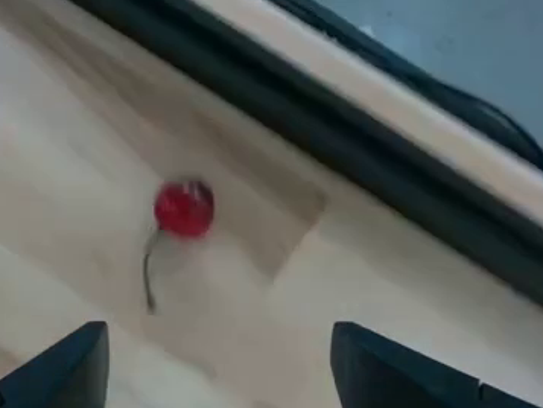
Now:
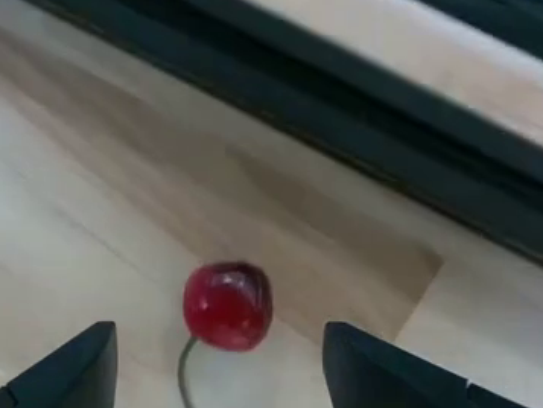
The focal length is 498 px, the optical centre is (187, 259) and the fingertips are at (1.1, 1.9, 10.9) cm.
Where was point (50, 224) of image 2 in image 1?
[64, 148]
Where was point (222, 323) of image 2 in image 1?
[181, 214]
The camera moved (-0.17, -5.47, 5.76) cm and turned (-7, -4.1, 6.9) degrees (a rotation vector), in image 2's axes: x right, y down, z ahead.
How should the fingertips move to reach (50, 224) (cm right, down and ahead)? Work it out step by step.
In image 1: (64, 148)
Lens distortion: small
Corrected for the turn = (64, 148) rotated by (7, 4.1, -6.9) degrees = (81, 99)
Disparity in y = 99 − 224 = -125 px
Pixels from centre = 99 − 259 = -160 px
Depth = (focal length × move down − pixels from centre × move ahead) / disparity = (498 × (-5.47) − (-160) × 5.76) / (-125) = (-2724.06 − (-921.6)) / (-125) = -1802.46 / (-125) = 14.4 cm
Right of the camera = (x − centre x) × depth / focal length = (50 − 187) × 14.4 / 498 = -4.0 cm
Down from the camera = (y − centre y) × depth / focal length = (224 − 259) × 14.4 / 498 = -1.0 cm
Offset = (right, down, depth) − fingertips = (-4.0, -1.0, 14.4) − (1.1, 1.9, 10.9) = (-5.1, -2.9, 3.5) cm
Would the fingertips close on that exact spot? no
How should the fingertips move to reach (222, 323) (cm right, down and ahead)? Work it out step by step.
In image 1: (181, 214)
Lens distortion: small
Corrected for the turn = (181, 214) rotated by (7, 4.1, -6.9) degrees = (208, 151)
Disparity in y = 151 − 323 = -172 px
Pixels from centre = 151 − 259 = -108 px
Depth = (focal length × move down − pixels from centre × move ahead) / disparity = (498 × (-5.47) − (-108) × 5.76) / (-172) = (-2724.06 − (-622.08)) / (-172) = -2101.98 / (-172) = 12.2 cm
Right of the camera = (x − centre x) × depth / focal length = (222 − 187) × 12.2 / 498 = 0.9 cm
Down from the camera = (y − centre y) × depth / focal length = (323 − 259) × 12.2 / 498 = 1.6 cm
Offset = (right, down, depth) − fingertips = (0.9, 1.6, 12.2) − (1.1, 1.9, 10.9) = (-0.2, -0.3, 1.3) cm
Would the fingertips close on that exact spot? maybe
